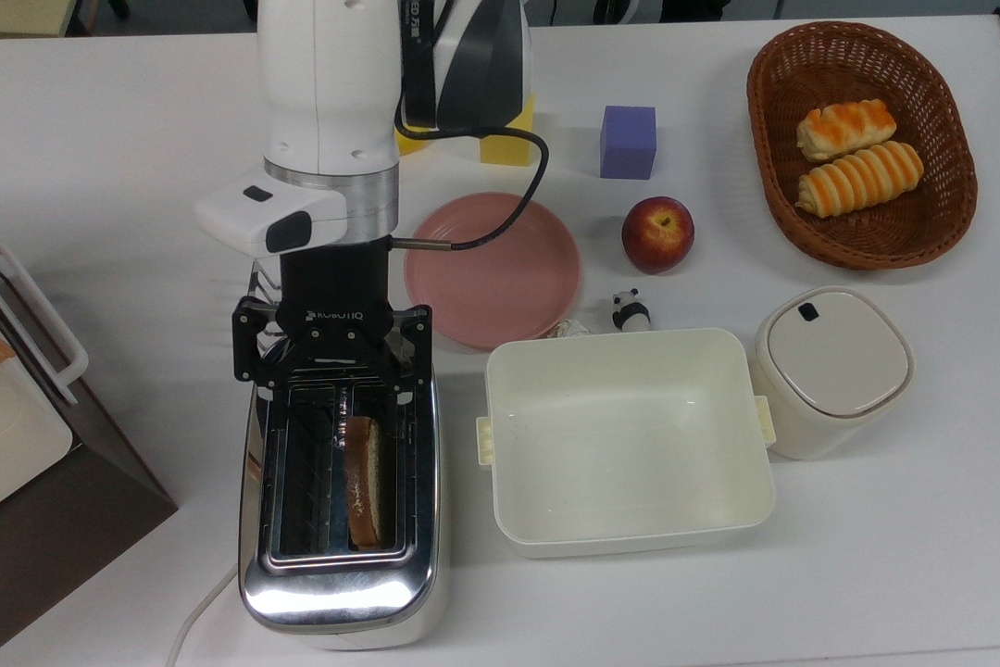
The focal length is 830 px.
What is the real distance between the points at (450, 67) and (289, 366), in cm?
24.4
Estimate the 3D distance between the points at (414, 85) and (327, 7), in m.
0.108
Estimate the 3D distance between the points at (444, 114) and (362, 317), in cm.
15.7
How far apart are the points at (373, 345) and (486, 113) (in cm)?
18.6
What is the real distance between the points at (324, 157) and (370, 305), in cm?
11.3
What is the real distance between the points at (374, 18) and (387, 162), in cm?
9.2
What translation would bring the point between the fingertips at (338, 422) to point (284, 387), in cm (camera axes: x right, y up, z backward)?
-3.8, 2.9, 1.6
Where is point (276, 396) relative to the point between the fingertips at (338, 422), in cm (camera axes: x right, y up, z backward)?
-4.0, 2.3, 2.9
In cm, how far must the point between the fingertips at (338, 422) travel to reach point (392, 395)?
5.6
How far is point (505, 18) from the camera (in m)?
0.562
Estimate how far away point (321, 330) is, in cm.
59.5
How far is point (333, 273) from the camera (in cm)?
55.4
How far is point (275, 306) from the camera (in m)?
0.604
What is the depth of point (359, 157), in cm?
51.6
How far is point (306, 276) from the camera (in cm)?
55.7
